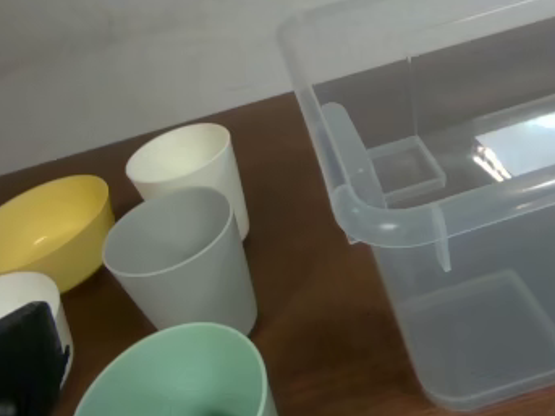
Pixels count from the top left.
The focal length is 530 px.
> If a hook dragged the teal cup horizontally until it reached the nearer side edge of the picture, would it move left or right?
left
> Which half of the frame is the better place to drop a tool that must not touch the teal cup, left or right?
right
